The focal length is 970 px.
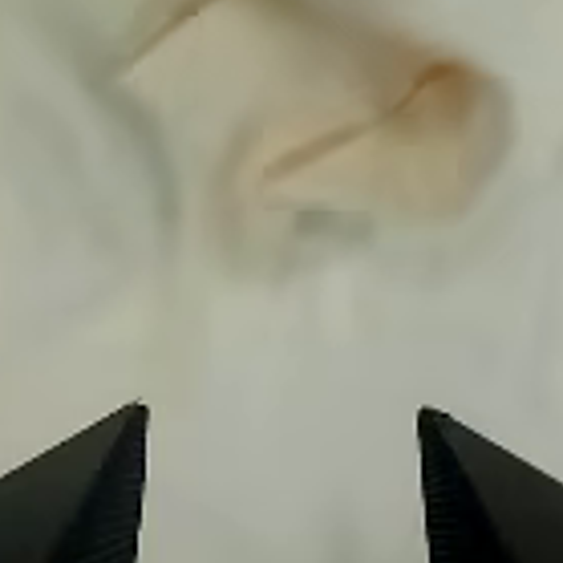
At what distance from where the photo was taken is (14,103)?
255 mm

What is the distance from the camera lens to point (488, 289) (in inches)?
14.06

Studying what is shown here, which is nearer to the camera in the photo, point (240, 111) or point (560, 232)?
point (240, 111)

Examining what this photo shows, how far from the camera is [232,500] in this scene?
1.105ft

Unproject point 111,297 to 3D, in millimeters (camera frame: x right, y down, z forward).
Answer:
(-50, 5, 286)

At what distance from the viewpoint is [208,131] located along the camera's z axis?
0.283 meters

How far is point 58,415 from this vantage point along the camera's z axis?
0.953 feet

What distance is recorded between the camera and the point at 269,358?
32.2 centimetres

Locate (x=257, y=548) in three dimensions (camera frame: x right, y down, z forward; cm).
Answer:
(-0.9, 9.7, 35.1)

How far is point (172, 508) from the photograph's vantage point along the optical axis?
0.326 m

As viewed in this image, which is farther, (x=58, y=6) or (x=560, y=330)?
(x=560, y=330)

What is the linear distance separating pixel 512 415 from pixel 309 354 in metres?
0.106

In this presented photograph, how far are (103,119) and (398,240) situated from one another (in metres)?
0.112

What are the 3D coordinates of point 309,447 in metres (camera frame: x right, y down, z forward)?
(0.010, 0.059, 0.345)

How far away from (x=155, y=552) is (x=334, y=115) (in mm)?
158

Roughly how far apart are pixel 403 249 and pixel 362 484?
0.093m

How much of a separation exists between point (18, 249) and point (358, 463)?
15.5cm

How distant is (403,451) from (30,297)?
0.160 m

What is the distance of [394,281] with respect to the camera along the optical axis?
1.098 ft

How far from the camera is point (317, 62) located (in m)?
0.292
